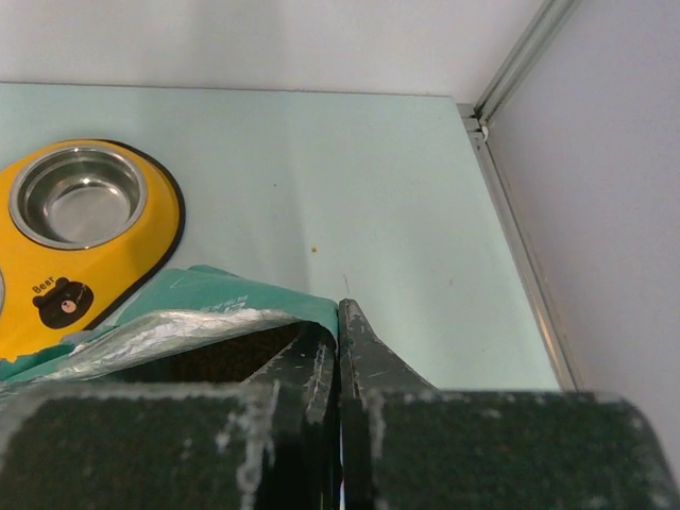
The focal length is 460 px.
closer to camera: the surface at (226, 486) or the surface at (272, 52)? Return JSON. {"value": "surface at (226, 486)"}
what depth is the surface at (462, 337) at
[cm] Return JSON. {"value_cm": 56.4}
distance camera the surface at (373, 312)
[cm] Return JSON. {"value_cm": 55.3}
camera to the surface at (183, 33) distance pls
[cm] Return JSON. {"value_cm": 57.2}
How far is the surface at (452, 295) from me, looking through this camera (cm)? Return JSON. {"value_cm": 58.8}
